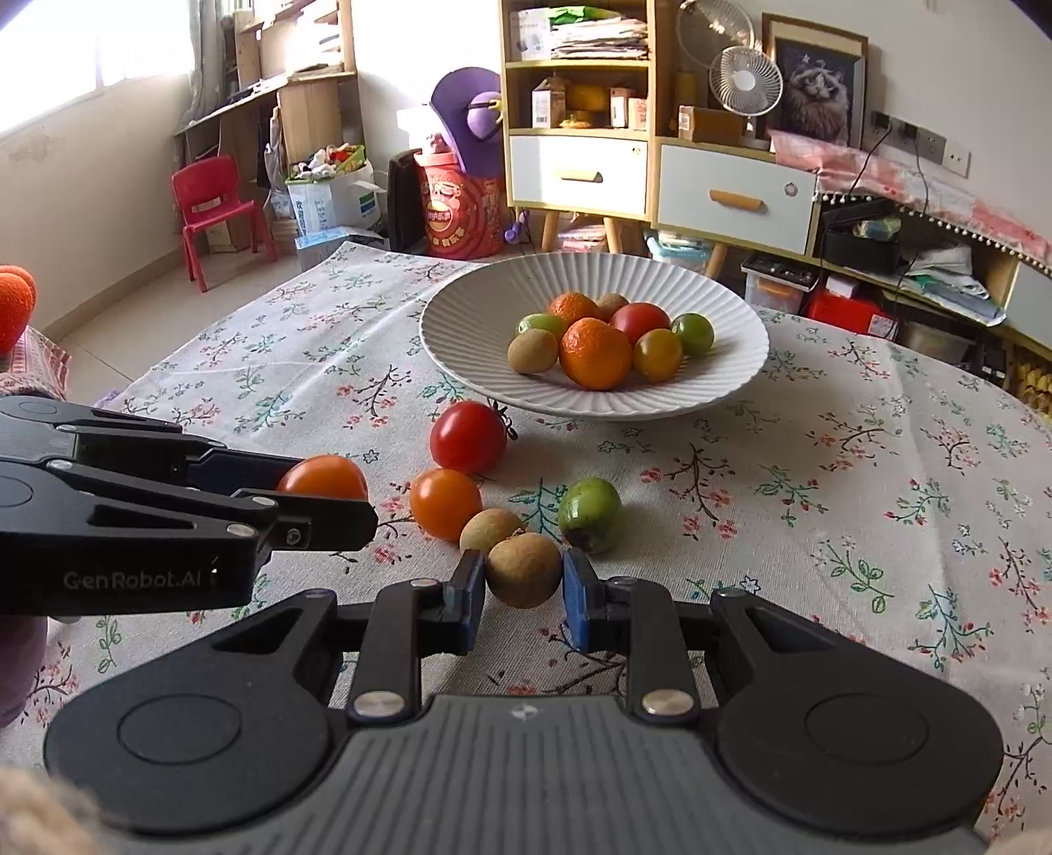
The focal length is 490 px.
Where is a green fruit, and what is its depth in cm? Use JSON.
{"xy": [590, 509], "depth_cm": 18.8}
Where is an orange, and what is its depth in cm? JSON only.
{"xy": [593, 351], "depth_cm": 25.3}
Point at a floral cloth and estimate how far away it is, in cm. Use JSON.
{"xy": [871, 488], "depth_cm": 20.8}
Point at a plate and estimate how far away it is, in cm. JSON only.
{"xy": [469, 321], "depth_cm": 29.9}
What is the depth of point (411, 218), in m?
1.356
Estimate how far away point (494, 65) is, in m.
1.133
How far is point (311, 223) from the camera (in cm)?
142.4
